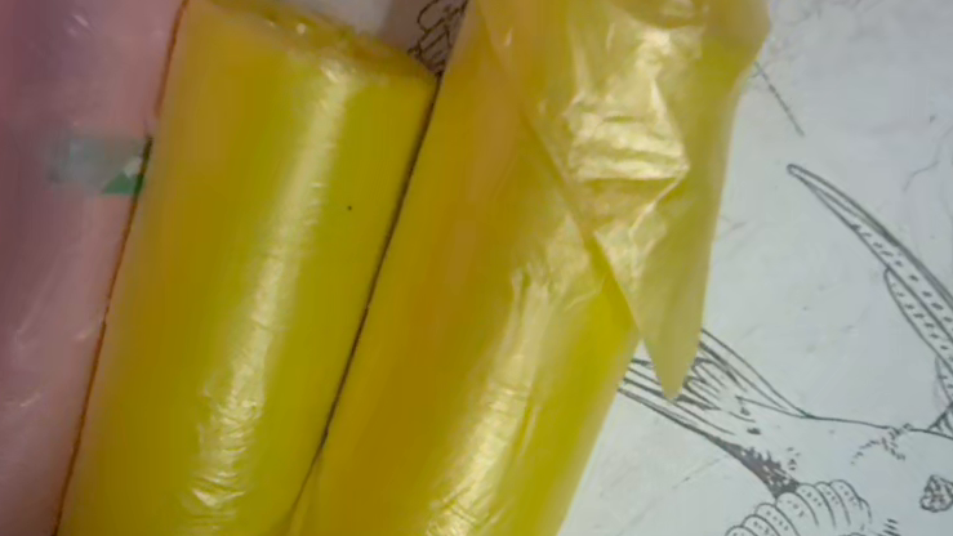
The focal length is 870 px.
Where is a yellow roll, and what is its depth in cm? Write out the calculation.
Pixel: (559, 213)
Edge pixels: (382, 270), (690, 364)
Span in pixels = √((690 - 382)² + (364 - 270)²) = 322 px
Real span ≈ 5.6 cm
Distance from the camera = focal length × real span / span in pixels = 870 × 5.6 / 322 = 15.1 cm
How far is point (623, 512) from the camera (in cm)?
20.6
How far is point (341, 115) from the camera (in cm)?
14.7
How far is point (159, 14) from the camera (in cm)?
15.4
